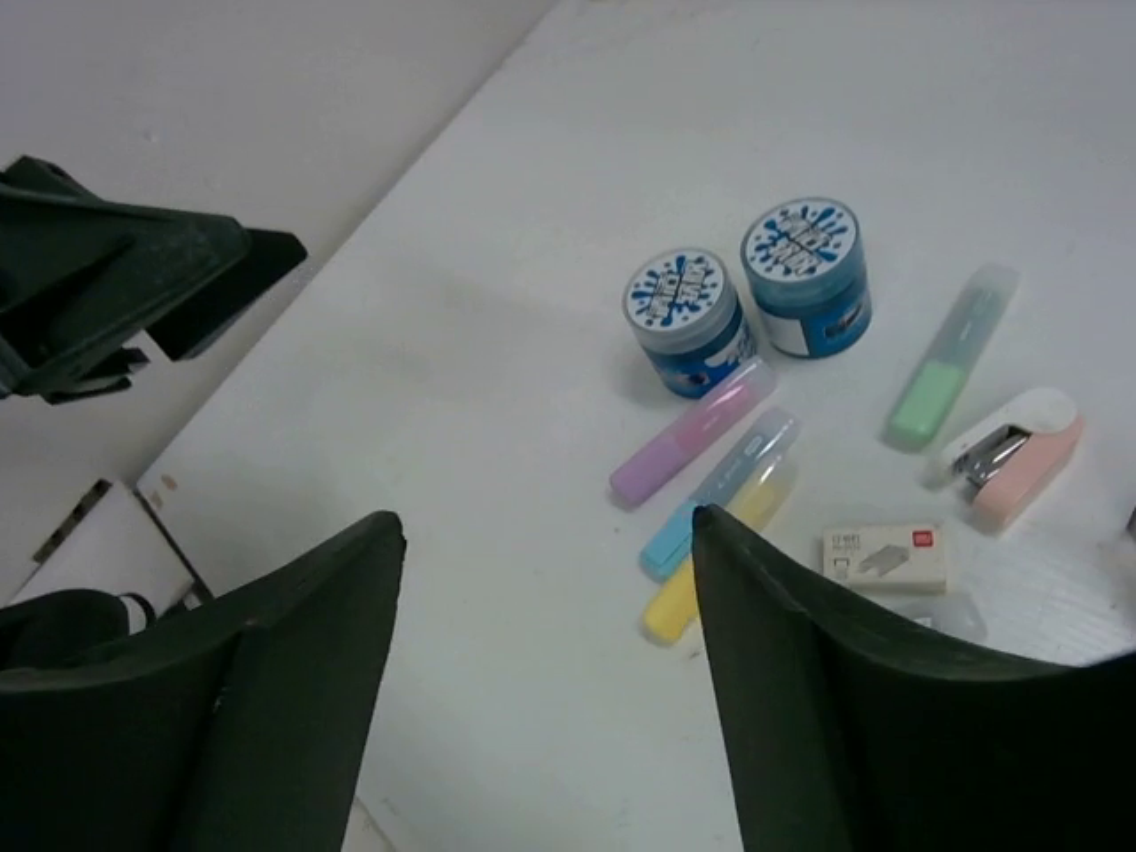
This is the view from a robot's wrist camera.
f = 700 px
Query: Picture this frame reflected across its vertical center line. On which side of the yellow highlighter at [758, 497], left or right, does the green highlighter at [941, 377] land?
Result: Left
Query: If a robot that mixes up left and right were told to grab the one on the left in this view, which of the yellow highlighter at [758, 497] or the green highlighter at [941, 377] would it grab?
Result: The green highlighter
